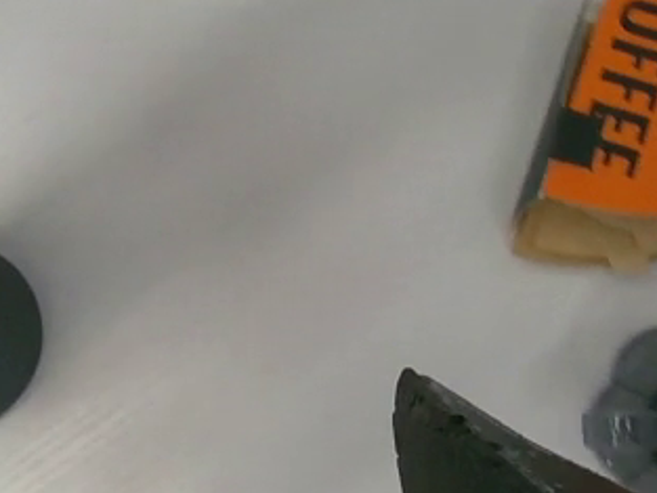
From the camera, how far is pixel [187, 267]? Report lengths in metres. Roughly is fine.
0.38 m
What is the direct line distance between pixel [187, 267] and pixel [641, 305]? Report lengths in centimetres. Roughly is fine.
21 cm
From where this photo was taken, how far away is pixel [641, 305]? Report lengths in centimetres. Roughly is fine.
40 cm
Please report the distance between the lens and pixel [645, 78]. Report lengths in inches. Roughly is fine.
14 in
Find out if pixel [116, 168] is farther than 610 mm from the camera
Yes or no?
no
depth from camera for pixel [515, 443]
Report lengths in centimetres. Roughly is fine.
11 cm
